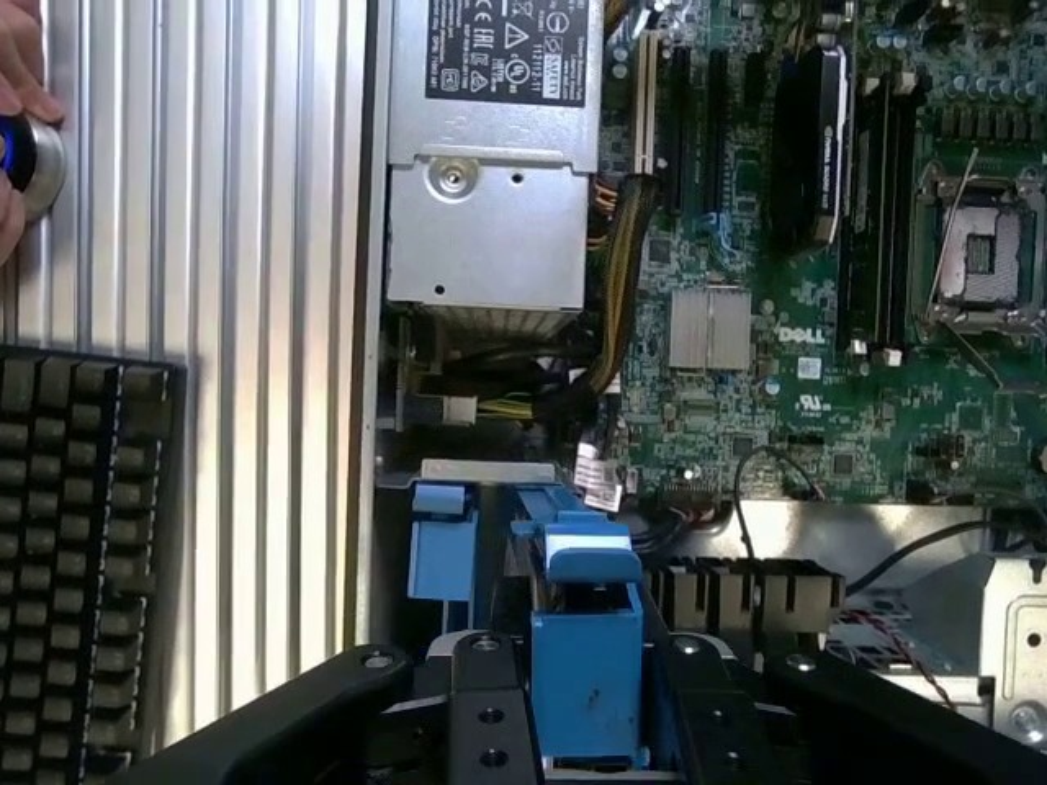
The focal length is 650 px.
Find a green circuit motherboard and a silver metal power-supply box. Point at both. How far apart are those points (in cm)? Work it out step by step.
Green circuit motherboard: at (939, 424), depth ≈ 36.5 cm
Silver metal power-supply box: at (496, 77), depth ≈ 20.2 cm
Gap across the image ≈ 27.3 cm
Depth gap = 36.5 - 20.2 = 16.3 cm
Distance = √(gap across the image² + depth gap²) = √(27.3² + 16.3²) = 31.8 cm
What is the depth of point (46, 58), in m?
0.363
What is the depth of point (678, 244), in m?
0.355
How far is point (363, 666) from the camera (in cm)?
9.9
